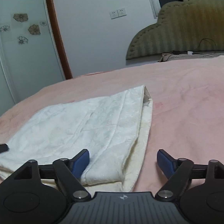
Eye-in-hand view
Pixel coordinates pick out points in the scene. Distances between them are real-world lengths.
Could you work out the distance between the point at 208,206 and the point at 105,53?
161.5 centimeters

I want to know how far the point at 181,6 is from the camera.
100.8 centimeters

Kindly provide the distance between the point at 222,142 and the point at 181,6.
146.5 centimeters

